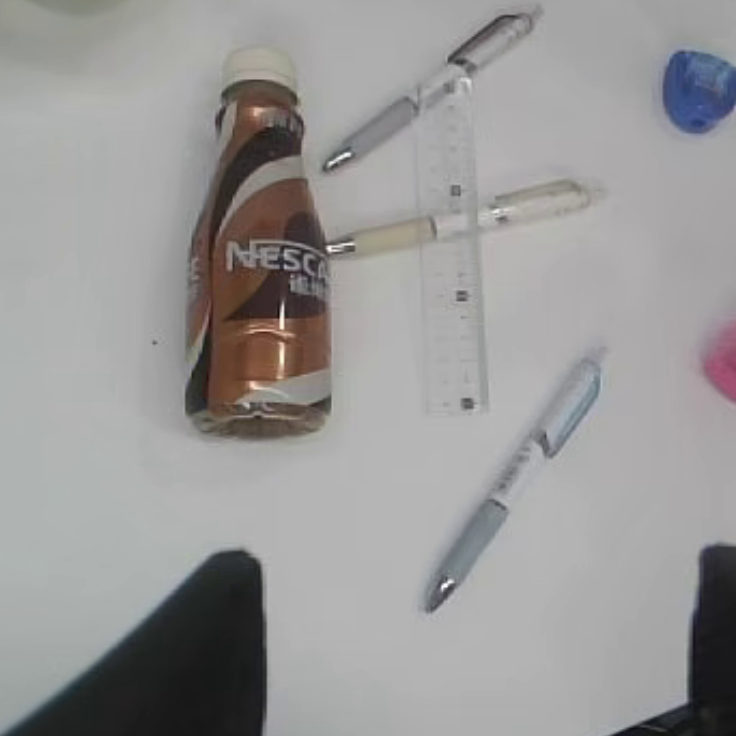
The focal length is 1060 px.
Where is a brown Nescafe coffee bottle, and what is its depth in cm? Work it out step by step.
Pixel: (257, 263)
Endpoints: (258, 48), (258, 437)
Size in the image = 437 − 48 = 389 px
Actual size ≈ 16.5 cm
Depth = focal length × actual size ÷ size in the image = 1060 × 16.5 ÷ 389 = 45.0 cm
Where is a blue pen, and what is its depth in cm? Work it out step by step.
Pixel: (577, 392)
Endpoints: (427, 612), (602, 359)
Size in the image = √((602 − 427)² + (612 − 359)²) = 308 px
Actual size ≈ 14.2 cm
Depth = focal length × actual size ÷ size in the image = 1060 × 14.2 ÷ 308 = 48.9 cm
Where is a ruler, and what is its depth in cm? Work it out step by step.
Pixel: (453, 293)
Endpoints: (445, 83), (457, 414)
Size in the image = √((457 − 445)² + (414 − 83)²) = 331 px
Actual size ≈ 16.1 cm
Depth = focal length × actual size ÷ size in the image = 1060 × 16.1 ÷ 331 = 51.6 cm
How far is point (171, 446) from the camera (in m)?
0.437
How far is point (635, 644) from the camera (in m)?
0.471
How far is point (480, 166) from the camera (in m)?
0.511
